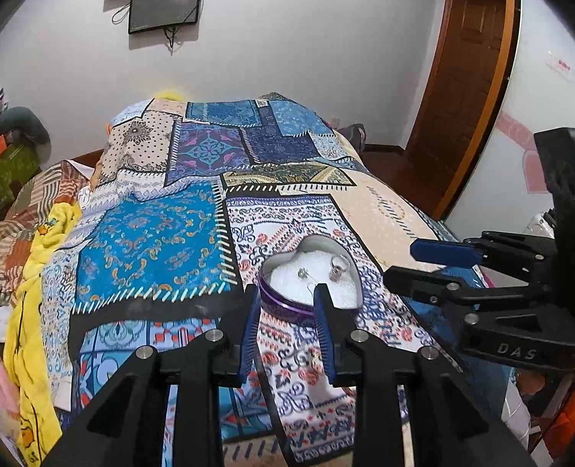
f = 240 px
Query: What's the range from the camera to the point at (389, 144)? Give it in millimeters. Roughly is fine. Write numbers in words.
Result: two thousand fifty millimetres
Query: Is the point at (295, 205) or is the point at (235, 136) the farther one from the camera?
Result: the point at (235, 136)
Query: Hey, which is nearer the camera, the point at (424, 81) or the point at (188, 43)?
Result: the point at (188, 43)
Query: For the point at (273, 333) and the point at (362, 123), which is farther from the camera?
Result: the point at (362, 123)
